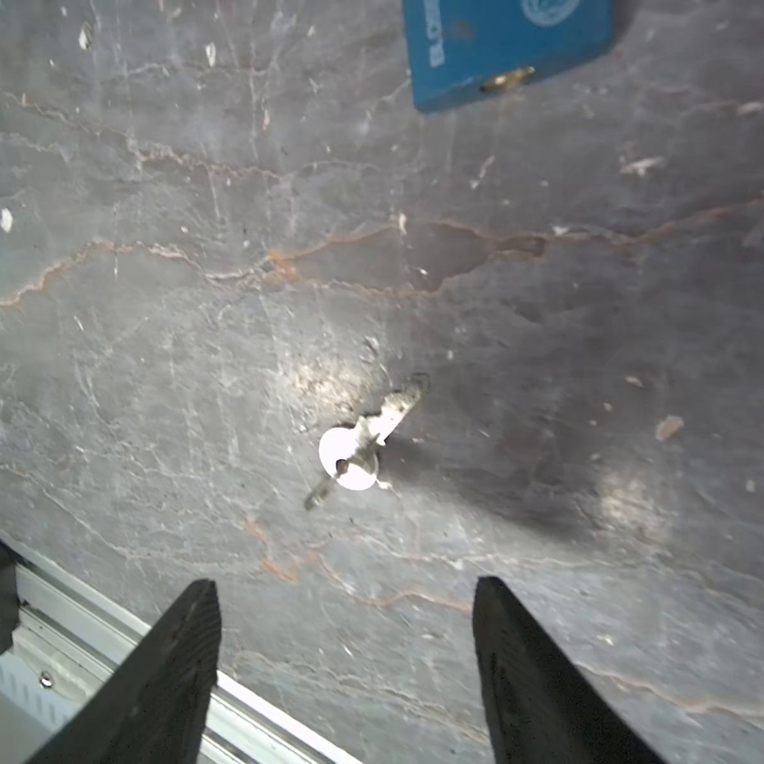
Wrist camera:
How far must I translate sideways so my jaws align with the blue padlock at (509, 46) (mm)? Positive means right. 32
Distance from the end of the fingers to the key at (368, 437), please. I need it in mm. 46
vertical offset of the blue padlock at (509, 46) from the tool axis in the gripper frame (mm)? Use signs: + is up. 102
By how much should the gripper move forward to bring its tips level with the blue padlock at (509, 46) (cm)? 3.6
